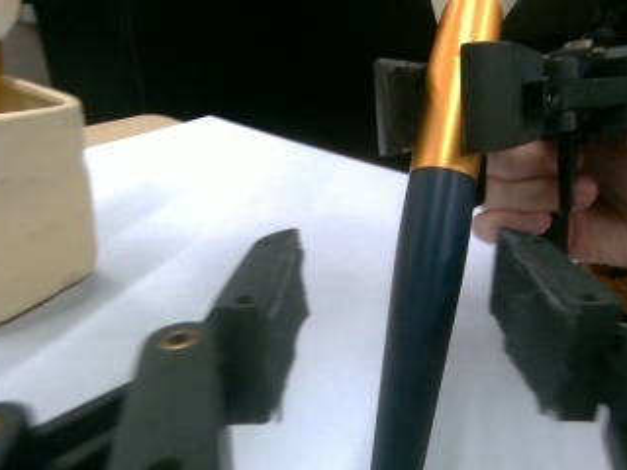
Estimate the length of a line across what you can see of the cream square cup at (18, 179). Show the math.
Physical size ~ 12.5 cm
Edge pixels: (18, 81), (18, 314)
Size in the image = 314 - 81 = 233 px
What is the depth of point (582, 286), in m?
0.077
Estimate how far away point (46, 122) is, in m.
0.202
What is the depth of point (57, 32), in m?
1.130
